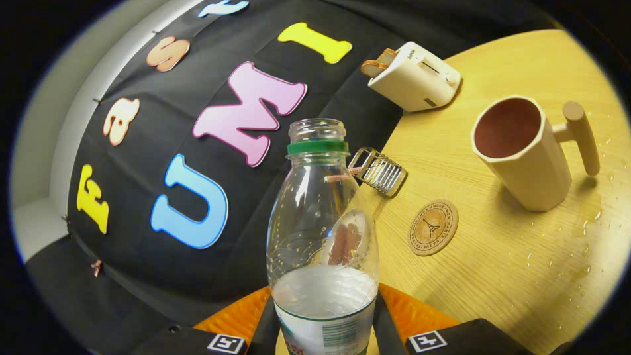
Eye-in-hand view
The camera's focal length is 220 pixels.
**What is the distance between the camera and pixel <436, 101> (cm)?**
45.6cm

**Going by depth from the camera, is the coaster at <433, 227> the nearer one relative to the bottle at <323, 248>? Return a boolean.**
false

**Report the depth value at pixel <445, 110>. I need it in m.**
0.473m

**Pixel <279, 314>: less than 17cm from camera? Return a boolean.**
true

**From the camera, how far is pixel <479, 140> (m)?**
0.172m

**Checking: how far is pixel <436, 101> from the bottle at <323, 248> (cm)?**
53.7cm

